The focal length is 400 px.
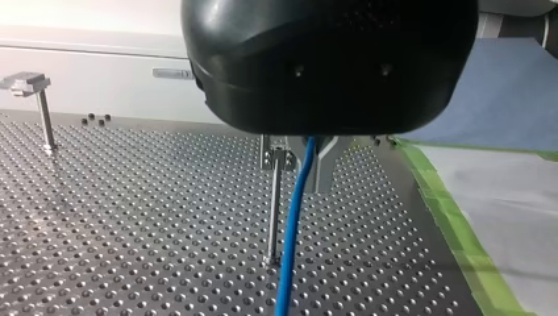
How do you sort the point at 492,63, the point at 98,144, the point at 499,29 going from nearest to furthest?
the point at 98,144, the point at 492,63, the point at 499,29

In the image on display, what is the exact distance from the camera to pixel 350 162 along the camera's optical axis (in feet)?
2.115

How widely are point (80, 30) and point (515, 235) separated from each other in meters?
1.366

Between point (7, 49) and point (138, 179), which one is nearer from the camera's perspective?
point (138, 179)

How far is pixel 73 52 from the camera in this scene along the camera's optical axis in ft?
3.747

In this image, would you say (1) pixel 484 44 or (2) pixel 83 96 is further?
(2) pixel 83 96

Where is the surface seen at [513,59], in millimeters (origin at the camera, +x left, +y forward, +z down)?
(-608, 1059, -292)

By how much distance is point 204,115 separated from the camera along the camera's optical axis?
1236 millimetres

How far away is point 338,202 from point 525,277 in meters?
0.221

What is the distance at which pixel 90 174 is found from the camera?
1.785 feet

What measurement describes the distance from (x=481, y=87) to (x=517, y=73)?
0.402 feet

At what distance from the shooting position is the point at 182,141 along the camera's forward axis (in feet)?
2.200

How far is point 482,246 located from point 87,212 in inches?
17.92

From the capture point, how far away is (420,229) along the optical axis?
0.482m

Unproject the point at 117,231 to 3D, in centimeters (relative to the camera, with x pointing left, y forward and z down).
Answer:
(17.9, 43.4, 6.5)

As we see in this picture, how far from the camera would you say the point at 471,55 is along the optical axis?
3.564ft

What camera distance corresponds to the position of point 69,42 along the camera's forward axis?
1.159m

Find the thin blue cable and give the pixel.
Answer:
[290,231]
